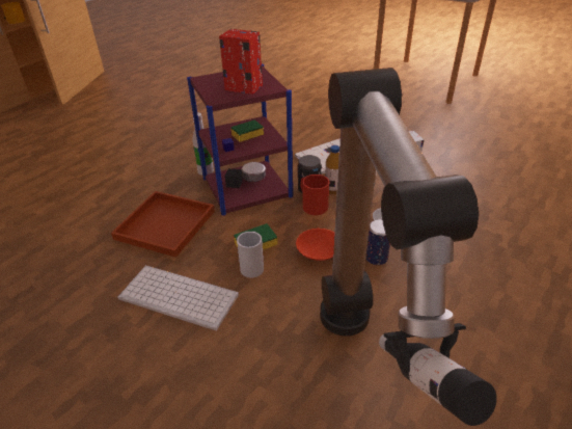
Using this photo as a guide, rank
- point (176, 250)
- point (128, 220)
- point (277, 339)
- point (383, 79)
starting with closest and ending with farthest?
point (383, 79) → point (277, 339) → point (176, 250) → point (128, 220)

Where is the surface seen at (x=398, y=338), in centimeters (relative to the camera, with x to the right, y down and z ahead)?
(16.2, 17.9, 67.2)

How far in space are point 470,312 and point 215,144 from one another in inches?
33.33

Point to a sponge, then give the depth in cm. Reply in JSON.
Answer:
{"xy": [247, 130], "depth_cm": 152.6}

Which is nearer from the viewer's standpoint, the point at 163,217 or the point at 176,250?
the point at 176,250

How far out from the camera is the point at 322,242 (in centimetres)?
142.8

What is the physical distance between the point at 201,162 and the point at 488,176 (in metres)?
1.035

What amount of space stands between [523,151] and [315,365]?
4.197 feet

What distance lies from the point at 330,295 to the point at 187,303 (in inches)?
15.46

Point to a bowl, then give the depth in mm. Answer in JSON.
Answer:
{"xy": [317, 244], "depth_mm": 1421}

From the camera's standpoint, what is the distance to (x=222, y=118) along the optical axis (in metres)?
2.107

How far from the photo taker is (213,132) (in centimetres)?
136.2

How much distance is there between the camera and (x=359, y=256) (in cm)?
102.6

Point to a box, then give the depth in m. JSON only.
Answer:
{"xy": [241, 60], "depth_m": 1.326}

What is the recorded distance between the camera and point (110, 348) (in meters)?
1.142

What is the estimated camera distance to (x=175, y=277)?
1305mm

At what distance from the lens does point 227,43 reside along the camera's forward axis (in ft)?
4.298

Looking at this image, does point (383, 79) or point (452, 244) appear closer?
point (452, 244)

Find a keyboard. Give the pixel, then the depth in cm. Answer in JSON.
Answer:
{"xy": [180, 297], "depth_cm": 124.6}

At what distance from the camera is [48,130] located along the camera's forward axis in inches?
81.14

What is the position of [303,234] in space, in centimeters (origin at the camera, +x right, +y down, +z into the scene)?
(5.4, 6.0, 142.2)
